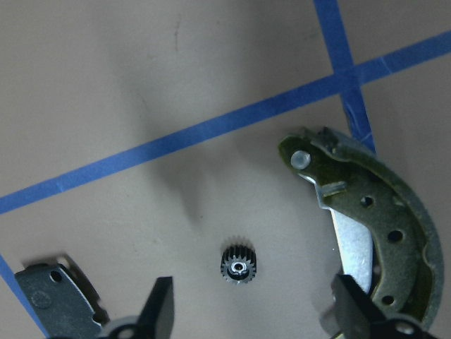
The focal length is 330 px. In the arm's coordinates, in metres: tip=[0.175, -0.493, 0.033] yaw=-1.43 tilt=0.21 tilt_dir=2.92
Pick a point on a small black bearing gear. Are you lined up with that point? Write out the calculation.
Small black bearing gear: at (238, 263)
Where the gripper would land: (253, 245)
Error right in the picture ≈ -0.008 m
Error up in the picture ≈ -0.009 m
Picture right, in the arm's axes = (cos(yaw), sin(yaw)) = (cos(-1.43), sin(-1.43)) = (0.140, -0.990)
Picture up, in the arm's axes = (-sin(yaw), cos(yaw)) = (0.990, 0.140)
Move = error right × picture right + error up × picture up = -0.008 × (0.140, -0.990) + (-0.009) × (0.990, 0.140) = (-0.010, 0.007) m
Target = tip + move = (0.175, -0.493) + (-0.010, 0.007) = (0.165, -0.486) m
Length of the move = √((-0.010)² + 0.007²) = 0.012 m
Lined up (within 0.02 m)? 0.012 < 0.02, so yes
